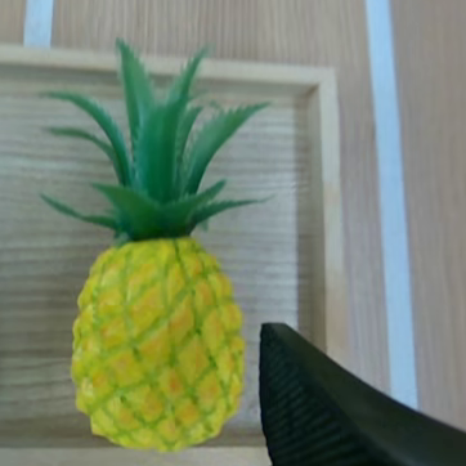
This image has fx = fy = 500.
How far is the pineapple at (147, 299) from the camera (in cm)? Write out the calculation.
Physical size: about 10.8 cm
Opposite edges: (140, 448), (158, 97)
Size in the image = sqrt((158 - 140)^2 + (448 - 97)^2) = 351 px
Distance from the camera = focal length * physical size / size in the image = 500 * 10.8 / 351 = 15.4 cm
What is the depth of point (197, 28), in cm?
23.4
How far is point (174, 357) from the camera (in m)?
0.143
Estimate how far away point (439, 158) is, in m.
0.235
